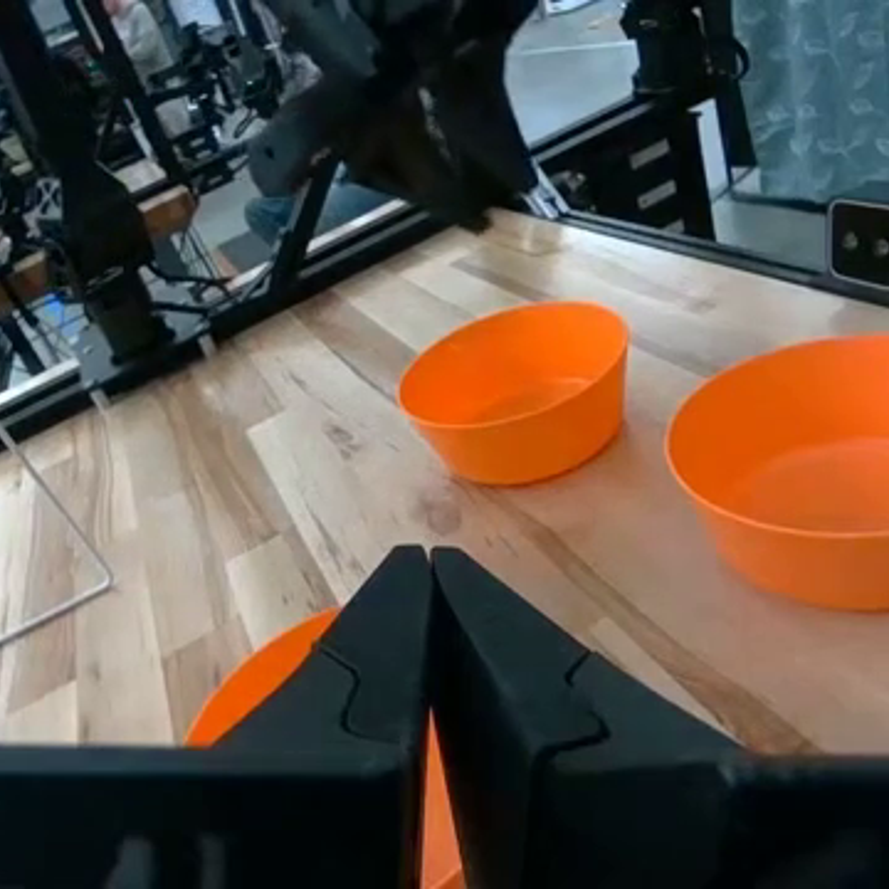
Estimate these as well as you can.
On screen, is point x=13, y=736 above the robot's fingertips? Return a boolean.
False.
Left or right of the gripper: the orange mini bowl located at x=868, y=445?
My answer: right.
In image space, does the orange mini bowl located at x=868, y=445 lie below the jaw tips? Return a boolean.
False.
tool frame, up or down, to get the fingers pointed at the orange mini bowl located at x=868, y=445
Move the gripper down.
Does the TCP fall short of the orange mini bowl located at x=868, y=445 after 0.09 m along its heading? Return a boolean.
true
